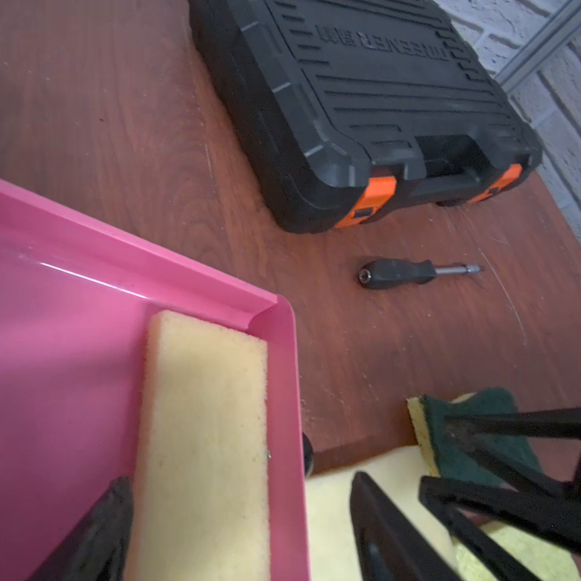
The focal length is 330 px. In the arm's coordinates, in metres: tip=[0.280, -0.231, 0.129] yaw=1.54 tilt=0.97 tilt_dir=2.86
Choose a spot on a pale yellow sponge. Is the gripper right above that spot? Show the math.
Pale yellow sponge: at (206, 432)
Where the gripper would land: (191, 479)
Gap right in the picture ≈ 0.005 m
Gap up in the picture ≈ 0.020 m
Picture right, in the arm's axes = (cos(yaw), sin(yaw)) = (cos(1.54), sin(1.54)) = (0.031, 1.000)
Picture up, in the arm's axes = (-sin(yaw), cos(yaw)) = (-1.000, 0.031)
Move = gap right × picture right + gap up × picture up = 0.005 × (0.031, 1.000) + 0.020 × (-1.000, 0.031) = (-0.020, 0.006) m
Goal = tip + move = (0.280, -0.231) + (-0.020, 0.006) = (0.260, -0.225) m
Length of the move = √((-0.020)² + 0.006²) = 0.021 m
Lined up (within 0.02 m)? 0.021 ≥ 0.02, so no
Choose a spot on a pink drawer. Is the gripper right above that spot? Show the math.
Pink drawer: at (99, 247)
Where the gripper would land: (191, 479)
Gap right in the picture ≈ -0.059 m
Gap up in the picture ≈ 0.098 m
Picture right, in the arm's axes = (cos(yaw), sin(yaw)) = (cos(1.54), sin(1.54)) = (0.031, 1.000)
Picture up, in the arm's axes = (-sin(yaw), cos(yaw)) = (-1.000, 0.031)
Move = gap right × picture right + gap up × picture up = -0.059 × (0.031, 1.000) + 0.098 × (-1.000, 0.031) = (-0.100, -0.056) m
Goal = tip + move = (0.280, -0.231) + (-0.100, -0.056) = (0.180, -0.287) m
Length of the move = √((-0.100)² + (-0.056)²) = 0.115 m
Lined up (within 0.02 m)? 0.115 ≥ 0.02, so no
